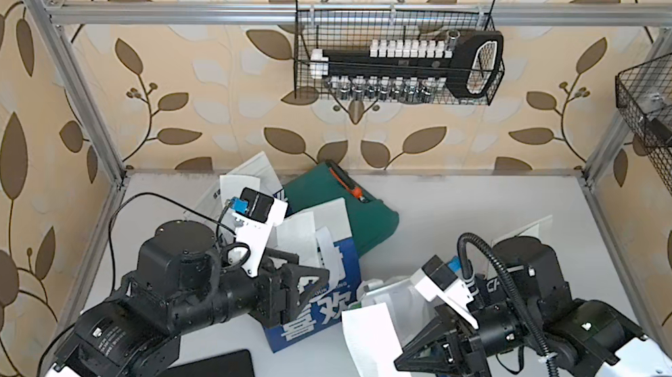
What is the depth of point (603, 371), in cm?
50.7
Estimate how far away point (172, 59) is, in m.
1.028
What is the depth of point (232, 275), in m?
0.541
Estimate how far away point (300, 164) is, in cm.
122.2
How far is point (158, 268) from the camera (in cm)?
44.6
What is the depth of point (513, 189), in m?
1.197
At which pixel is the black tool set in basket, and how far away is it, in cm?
(469, 63), 85.6 cm
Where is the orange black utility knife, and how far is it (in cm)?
(333, 167), 110.2 cm
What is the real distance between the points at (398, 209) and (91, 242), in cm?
71.8
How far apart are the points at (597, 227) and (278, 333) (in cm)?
76.7
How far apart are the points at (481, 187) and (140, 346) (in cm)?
96.0
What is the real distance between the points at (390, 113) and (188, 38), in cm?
46.1
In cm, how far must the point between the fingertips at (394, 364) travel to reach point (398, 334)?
4.0
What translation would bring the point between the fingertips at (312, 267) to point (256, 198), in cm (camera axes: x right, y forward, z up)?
-5.8, -10.0, 8.3
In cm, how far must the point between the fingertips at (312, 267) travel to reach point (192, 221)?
19.3
